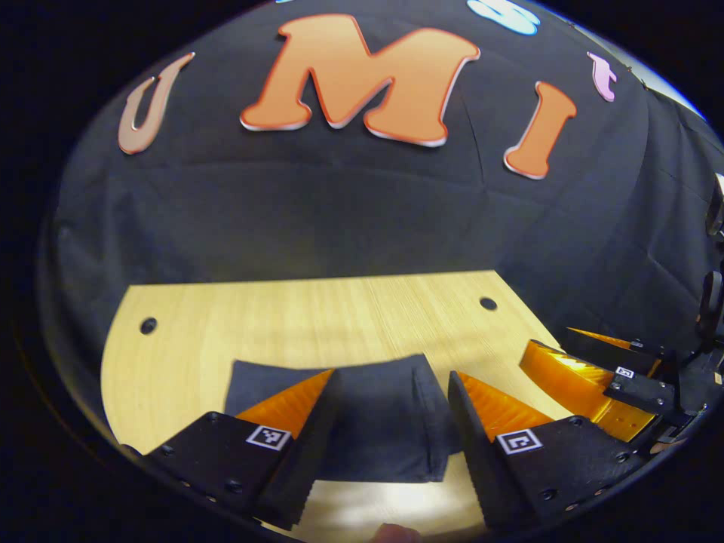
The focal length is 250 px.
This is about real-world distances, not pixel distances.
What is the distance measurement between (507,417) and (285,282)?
45.8 centimetres

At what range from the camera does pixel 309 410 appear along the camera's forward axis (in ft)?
0.32

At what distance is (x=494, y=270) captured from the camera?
61.4 centimetres

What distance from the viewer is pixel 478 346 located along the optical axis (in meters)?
0.38

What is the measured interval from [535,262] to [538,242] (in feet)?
0.26

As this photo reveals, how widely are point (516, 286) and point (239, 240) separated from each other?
30.08 inches

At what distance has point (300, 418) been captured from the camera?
0.290ft

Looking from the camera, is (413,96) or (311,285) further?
(311,285)

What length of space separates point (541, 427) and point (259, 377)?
32.7 centimetres

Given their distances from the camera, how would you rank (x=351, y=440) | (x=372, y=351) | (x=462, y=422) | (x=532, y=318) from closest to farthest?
(x=462, y=422) < (x=351, y=440) < (x=372, y=351) < (x=532, y=318)

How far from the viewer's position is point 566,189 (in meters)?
0.42

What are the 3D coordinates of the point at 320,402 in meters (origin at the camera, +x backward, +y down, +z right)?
(-0.112, 0.079, -0.025)

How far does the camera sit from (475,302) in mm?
490

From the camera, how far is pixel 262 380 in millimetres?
281

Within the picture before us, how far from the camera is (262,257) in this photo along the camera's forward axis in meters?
0.43

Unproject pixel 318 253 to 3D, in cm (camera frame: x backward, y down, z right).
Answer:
(-45.6, -3.8, -8.4)

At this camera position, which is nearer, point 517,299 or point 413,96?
point 413,96

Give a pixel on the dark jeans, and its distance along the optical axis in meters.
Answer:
(376, 422), 0.250 meters

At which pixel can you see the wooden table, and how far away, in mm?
(308, 317), 404 mm
